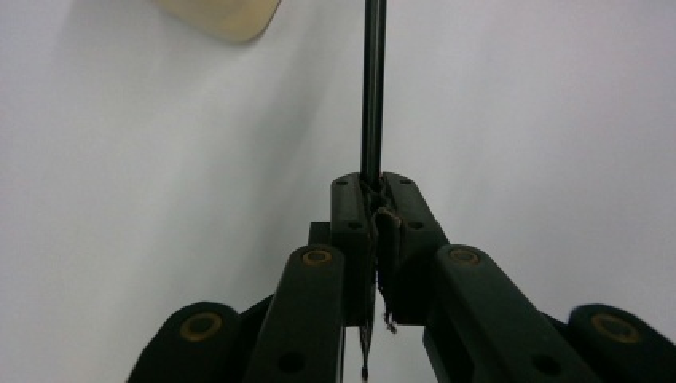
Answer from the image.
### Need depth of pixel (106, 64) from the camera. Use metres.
around 0.22 metres

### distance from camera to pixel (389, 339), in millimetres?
around 200 millimetres

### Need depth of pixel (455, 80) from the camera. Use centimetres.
around 20 centimetres

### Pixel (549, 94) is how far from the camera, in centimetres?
around 19 centimetres

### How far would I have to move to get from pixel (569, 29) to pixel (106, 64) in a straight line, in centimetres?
around 28 centimetres

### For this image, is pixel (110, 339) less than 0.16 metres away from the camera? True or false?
false

